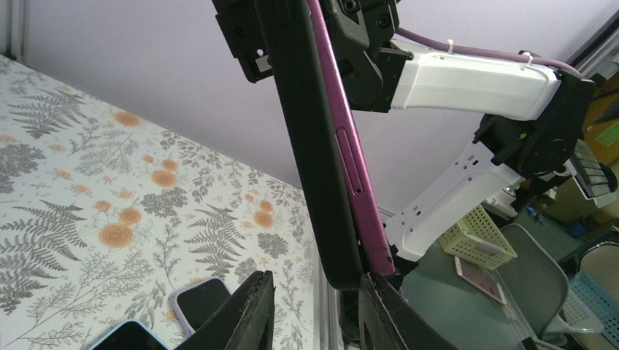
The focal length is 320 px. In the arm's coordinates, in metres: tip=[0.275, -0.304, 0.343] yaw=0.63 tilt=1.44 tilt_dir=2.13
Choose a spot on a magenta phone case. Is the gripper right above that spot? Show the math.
Magenta phone case: pixel (358, 175)
Spot straight below the gripper: below the picture
Gap right in the picture: about -0.002 m
Gap up in the picture: about 0.020 m
Picture right, in the arm's axes = (cos(yaw), sin(yaw)) = (cos(0.63), sin(0.63)) = (0.808, 0.589)
Picture up, in the arm's axes = (-sin(yaw), cos(yaw)) = (-0.589, 0.808)
Move = gap right * picture right + gap up * picture up = -0.002 * (0.808, 0.589) + 0.020 * (-0.589, 0.808) = (-0.013, 0.015) m
New position = tip + move = (0.275, -0.304) + (-0.013, 0.015) = (0.262, -0.289) m
Length of the move = sqrt((-0.013)^2 + 0.015^2) = 0.01985 m
Lined up (within 0.02 m)? 0.01985 < 0.02, so yes
